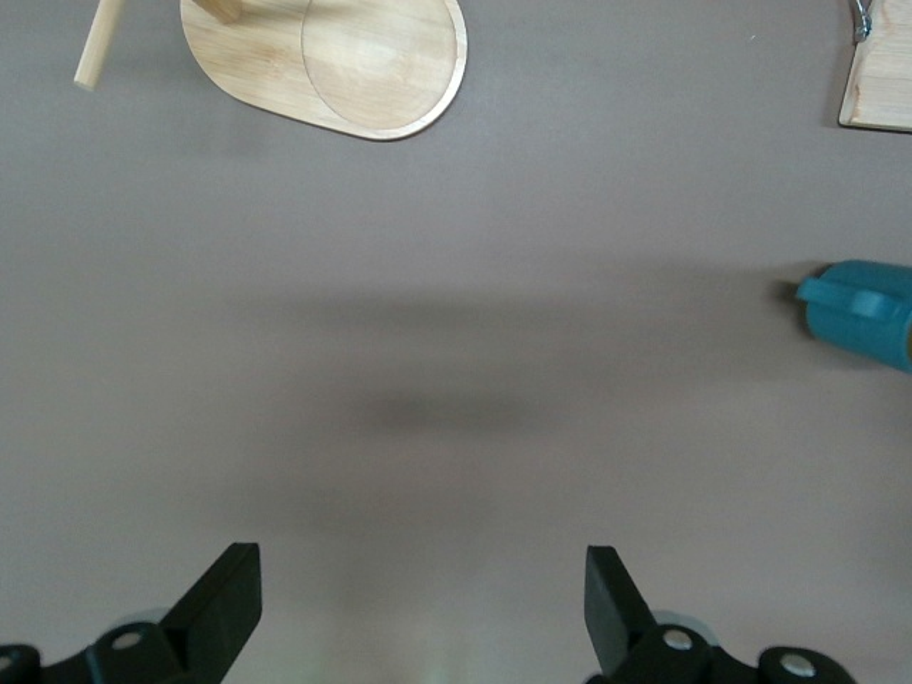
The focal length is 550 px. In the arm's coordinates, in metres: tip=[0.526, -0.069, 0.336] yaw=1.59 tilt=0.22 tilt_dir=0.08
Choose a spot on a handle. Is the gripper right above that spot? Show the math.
Handle: pixel (862, 302)
Going straight down, the gripper lands at: (442, 300)
Gap right in the picture ≈ 0.321 m
Gap up in the picture ≈ 0.008 m
Picture right, in the arm's axes = (cos(yaw), sin(yaw)) = (cos(1.59), sin(1.59)) = (-0.019, 1.000)
Picture up, in the arm's axes = (-sin(yaw), cos(yaw)) = (-1.000, -0.019)
Move = gap right × picture right + gap up × picture up = 0.321 × (-0.019, 1.000) + 0.008 × (-1.000, -0.019) = (-0.014, 0.321) m
New position = tip + move = (0.526, -0.069) + (-0.014, 0.321) = (0.512, 0.252) m
Distance to move = √((-0.014)² + 0.321²) = 0.321 m
Lined up (within 0.02 m)? 0.321 ≥ 0.02, so no
